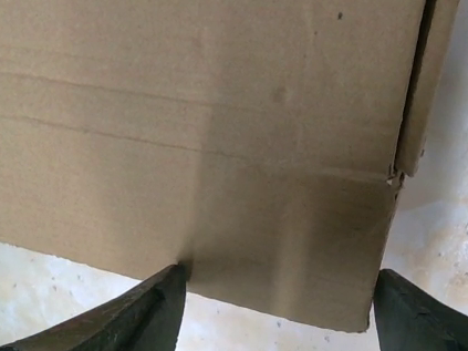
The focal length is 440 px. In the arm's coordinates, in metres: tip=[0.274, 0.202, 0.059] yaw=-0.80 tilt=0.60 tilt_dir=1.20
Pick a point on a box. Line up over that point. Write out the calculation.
Box: at (186, 97)
Where the gripper would land: (274, 281)
Error right in the picture ≈ -0.021 m
Error up in the picture ≈ 0.061 m
Picture right, in the arm's axes = (cos(yaw), sin(yaw)) = (cos(-0.80), sin(-0.80)) = (0.697, -0.717)
Picture up, in the arm's axes = (-sin(yaw), cos(yaw)) = (0.717, 0.697)
Move = error right × picture right + error up × picture up = -0.021 × (0.697, -0.717) + 0.061 × (0.717, 0.697) = (0.029, 0.058) m
Goal = tip + move = (0.274, 0.202) + (0.029, 0.058) = (0.303, 0.260) m
Distance to move = √(0.029² + 0.058²) = 0.065 m
Lined up to begin with (within 0.02 m)? 0.065 ≥ 0.02, so no
